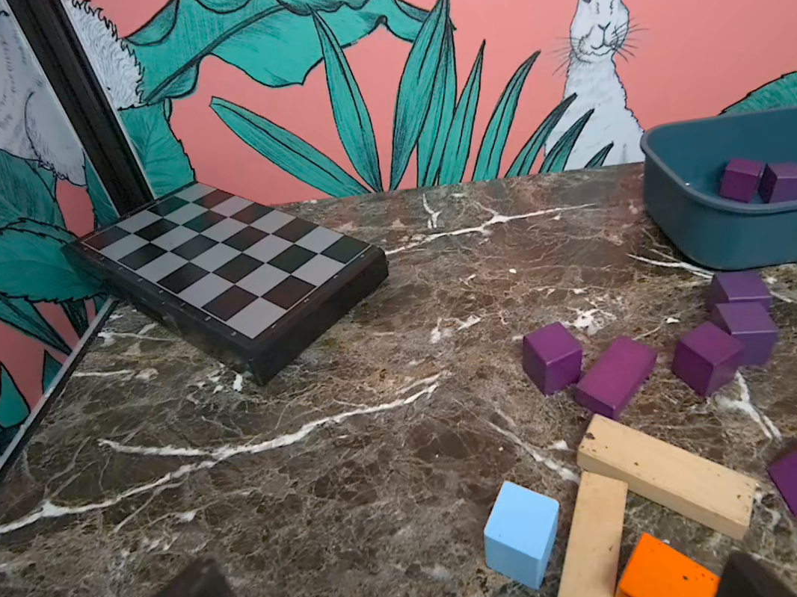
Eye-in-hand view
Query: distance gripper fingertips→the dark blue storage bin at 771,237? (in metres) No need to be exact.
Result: Looks like 0.39 m.
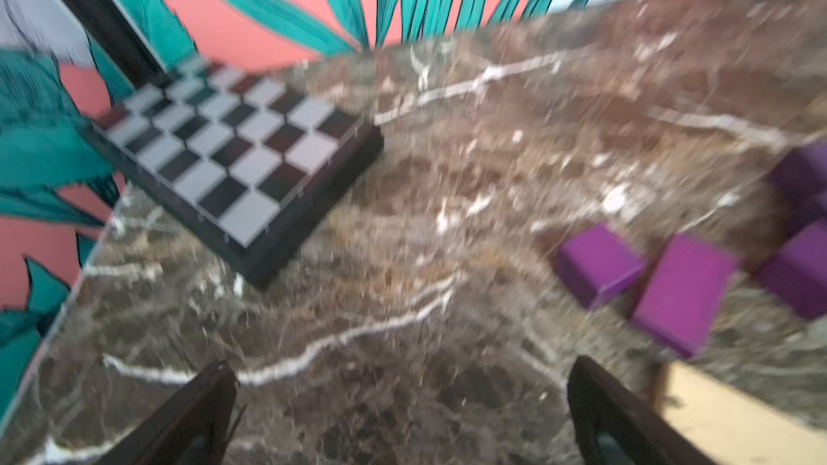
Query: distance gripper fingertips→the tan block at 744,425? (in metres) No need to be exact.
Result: Looks like 0.16 m.
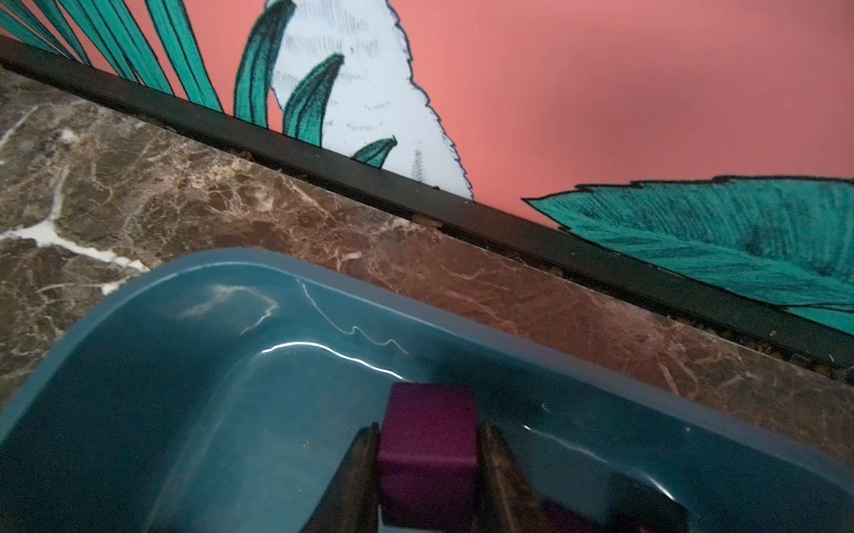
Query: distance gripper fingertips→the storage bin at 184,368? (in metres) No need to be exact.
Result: Looks like 0.10 m.
